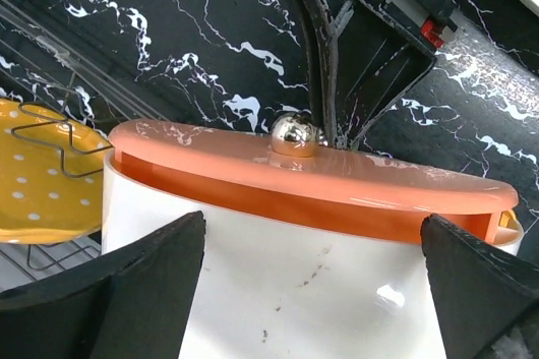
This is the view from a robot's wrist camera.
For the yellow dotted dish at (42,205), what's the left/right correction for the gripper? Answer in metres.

left by 0.231m

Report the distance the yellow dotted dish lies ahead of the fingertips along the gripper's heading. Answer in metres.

approx. 0.111m

